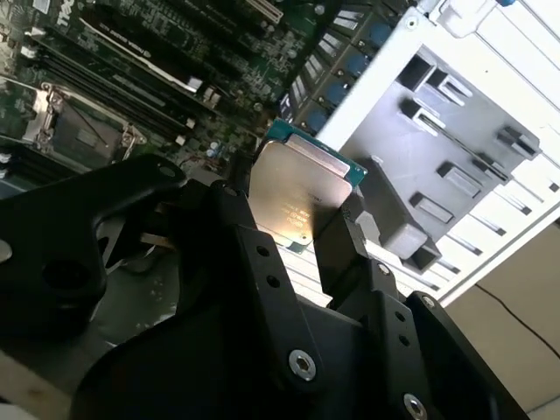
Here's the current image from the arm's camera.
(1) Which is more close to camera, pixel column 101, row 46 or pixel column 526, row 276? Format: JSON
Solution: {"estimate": "pixel column 101, row 46"}
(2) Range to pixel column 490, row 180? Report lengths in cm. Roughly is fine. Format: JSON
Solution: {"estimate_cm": 41}
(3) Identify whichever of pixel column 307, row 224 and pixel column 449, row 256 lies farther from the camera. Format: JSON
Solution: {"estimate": "pixel column 449, row 256"}
